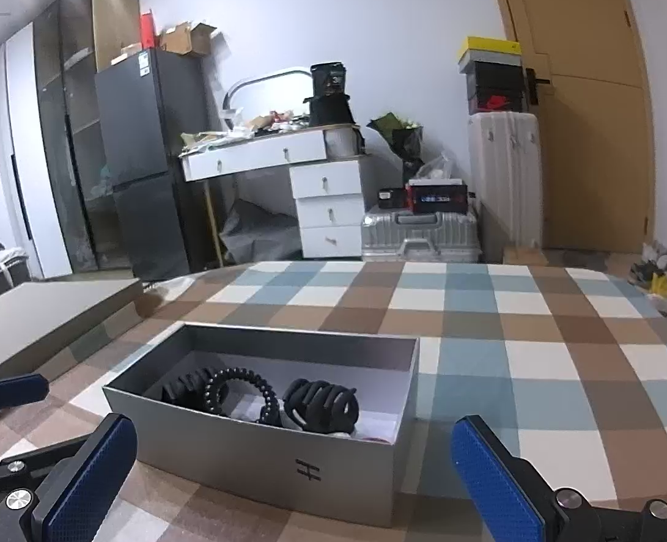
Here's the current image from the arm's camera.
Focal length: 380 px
Input: What depth would a depth sensor at the camera report for the spot at (118, 427)?
Output: 0.09 meters
Input: Please compute the straight-line distance between the spot at (232, 99) and the spot at (183, 25).
Output: 0.64 meters
Input: How far back from the lens is the spot at (295, 152)?
Output: 1.72 meters
